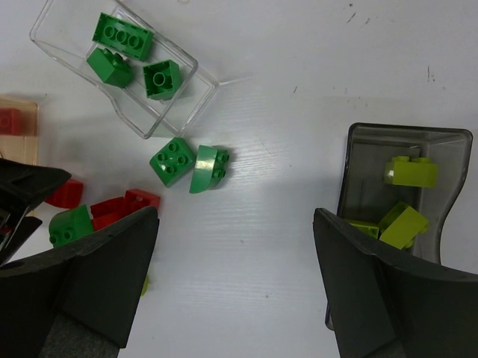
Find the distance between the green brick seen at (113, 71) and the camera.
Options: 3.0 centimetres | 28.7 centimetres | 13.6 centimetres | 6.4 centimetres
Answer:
28.7 centimetres
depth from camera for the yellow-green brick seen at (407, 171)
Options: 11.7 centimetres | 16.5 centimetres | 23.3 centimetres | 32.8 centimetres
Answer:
23.3 centimetres
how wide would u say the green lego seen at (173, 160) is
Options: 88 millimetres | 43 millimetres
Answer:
43 millimetres
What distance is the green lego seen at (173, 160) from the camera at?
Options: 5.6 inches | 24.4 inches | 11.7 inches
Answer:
11.7 inches
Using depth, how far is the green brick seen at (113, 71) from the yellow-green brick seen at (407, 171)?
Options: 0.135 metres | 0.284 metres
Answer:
0.284 metres
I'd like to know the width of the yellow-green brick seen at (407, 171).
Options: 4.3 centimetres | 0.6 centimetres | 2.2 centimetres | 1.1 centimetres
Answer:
2.2 centimetres
